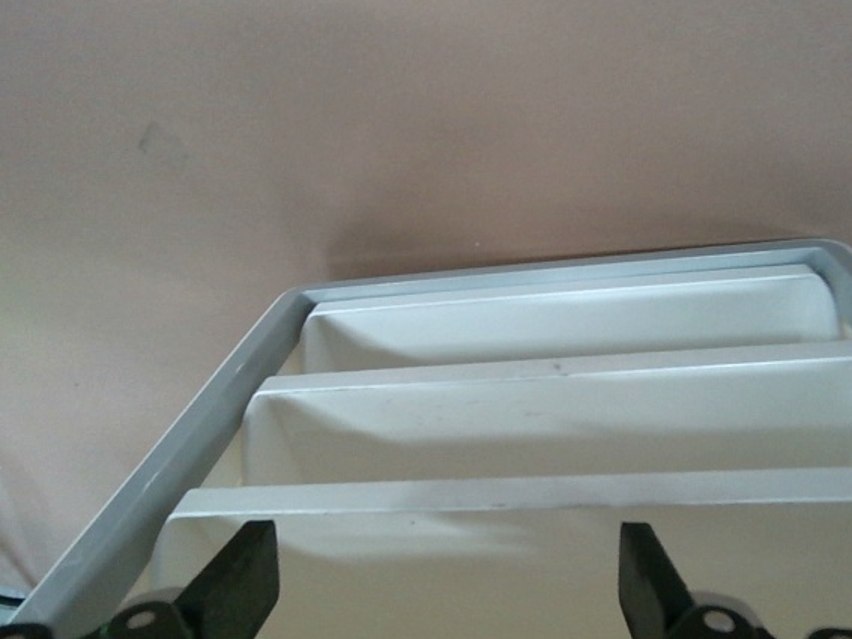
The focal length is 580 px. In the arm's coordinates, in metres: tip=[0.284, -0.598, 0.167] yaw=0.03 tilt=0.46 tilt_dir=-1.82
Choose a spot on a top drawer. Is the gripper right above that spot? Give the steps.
Top drawer: pixel (752, 567)
Going straight down, the gripper lands at: (457, 515)
Offset right in the picture ≈ 0.090 m
Offset up in the picture ≈ -0.015 m
Picture right, in the arm's axes = (cos(yaw), sin(yaw)) = (cos(0.03), sin(0.03)) = (1.000, 0.030)
Picture up, in the arm's axes = (-sin(yaw), cos(yaw)) = (-0.030, 1.000)
Move = offset right * picture right + offset up * picture up = 0.090 * (1.000, 0.030) + (-0.015) * (-0.030, 1.000) = (0.090, -0.012) m
Goal = tip + move = (0.284, -0.598) + (0.090, -0.012) = (0.374, -0.610) m
Length of the move = sqrt(0.090^2 + (-0.012)^2) = 0.091 m
Lined up (within 0.02 m)? 0.091 >= 0.02, so no
